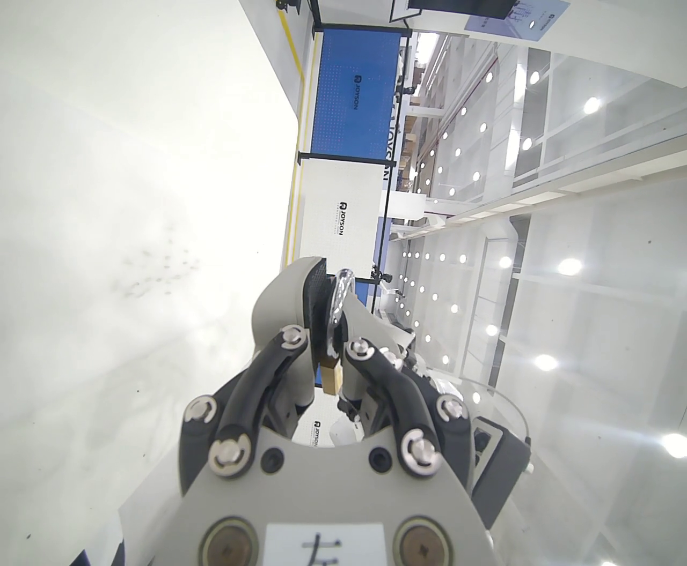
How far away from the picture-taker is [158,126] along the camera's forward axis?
0.226 metres

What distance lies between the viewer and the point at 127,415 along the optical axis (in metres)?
0.252

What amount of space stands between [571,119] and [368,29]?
698.3 centimetres

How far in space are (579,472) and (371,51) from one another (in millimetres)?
9394

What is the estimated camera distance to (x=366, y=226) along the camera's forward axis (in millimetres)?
3173

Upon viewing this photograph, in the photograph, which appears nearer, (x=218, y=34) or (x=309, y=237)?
(x=218, y=34)

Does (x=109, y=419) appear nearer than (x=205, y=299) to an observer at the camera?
Yes

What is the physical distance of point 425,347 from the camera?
1079.2 cm

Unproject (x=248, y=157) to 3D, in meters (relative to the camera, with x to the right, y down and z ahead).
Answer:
(-0.139, -0.206, 0.412)

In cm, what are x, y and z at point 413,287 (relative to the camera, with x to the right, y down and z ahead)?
(350.2, 14.8, 1134.7)

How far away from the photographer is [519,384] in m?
7.289

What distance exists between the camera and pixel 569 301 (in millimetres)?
6616

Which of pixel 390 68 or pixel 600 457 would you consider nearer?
pixel 390 68

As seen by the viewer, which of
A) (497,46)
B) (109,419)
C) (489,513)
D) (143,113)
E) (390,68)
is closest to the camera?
(489,513)

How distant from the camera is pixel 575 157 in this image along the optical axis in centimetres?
624.1

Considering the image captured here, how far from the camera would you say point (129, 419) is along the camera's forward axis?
0.256m

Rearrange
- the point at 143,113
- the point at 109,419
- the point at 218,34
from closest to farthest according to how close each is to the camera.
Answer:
the point at 143,113, the point at 109,419, the point at 218,34

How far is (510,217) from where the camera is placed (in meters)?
8.761

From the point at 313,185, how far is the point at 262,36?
1.549 meters

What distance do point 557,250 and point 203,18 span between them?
382.63 inches

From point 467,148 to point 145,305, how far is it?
1206.1 centimetres

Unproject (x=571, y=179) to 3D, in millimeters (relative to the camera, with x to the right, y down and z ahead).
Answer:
(5956, -2626, 6041)

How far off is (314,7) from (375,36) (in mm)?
738
